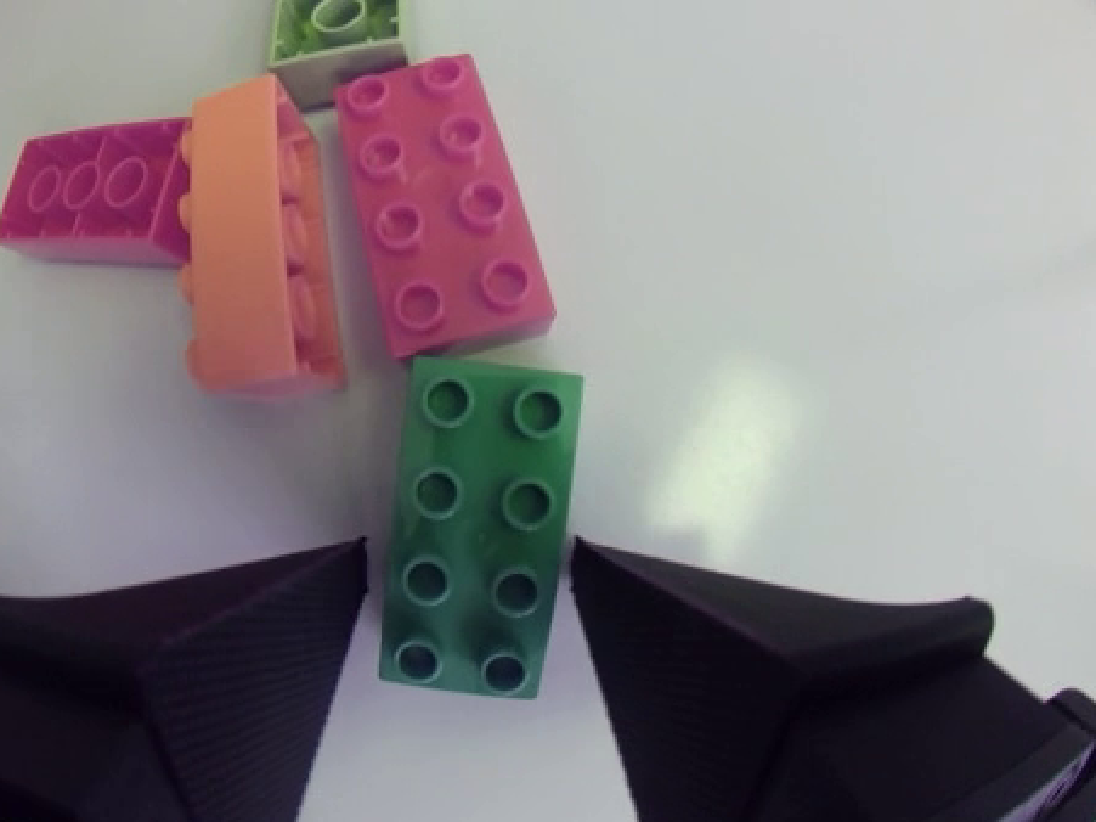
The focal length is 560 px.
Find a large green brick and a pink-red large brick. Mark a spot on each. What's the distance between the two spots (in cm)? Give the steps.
Large green brick: pixel (482, 526), depth ≈ 10.1 cm
Pink-red large brick: pixel (445, 200), depth ≈ 10.0 cm
Offset across the image ≈ 6.2 cm
Depth offset = 10.1 − 10.0 = 0.1 cm
Total distance = √(offset across the image² + depth offset²) = √(6.2² + 0.1²) = 6.2 cm
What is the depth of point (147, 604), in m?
0.056
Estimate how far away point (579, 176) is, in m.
0.119
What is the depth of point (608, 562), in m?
0.092
